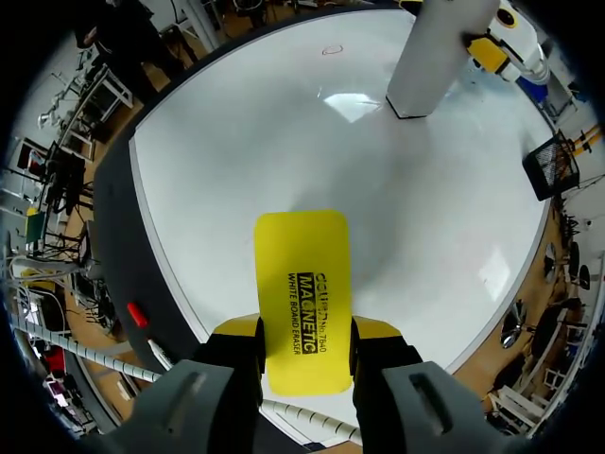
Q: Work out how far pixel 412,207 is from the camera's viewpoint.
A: 16.7 centimeters
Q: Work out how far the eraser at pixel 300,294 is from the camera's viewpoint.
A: 9.1 centimeters
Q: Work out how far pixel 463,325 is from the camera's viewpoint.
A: 14.2 centimeters
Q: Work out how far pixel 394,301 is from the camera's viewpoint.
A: 15.6 centimeters
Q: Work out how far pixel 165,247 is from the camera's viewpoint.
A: 18.7 centimeters
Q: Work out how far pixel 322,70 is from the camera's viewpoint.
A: 20.6 centimeters
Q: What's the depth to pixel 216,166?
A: 19.5 centimeters
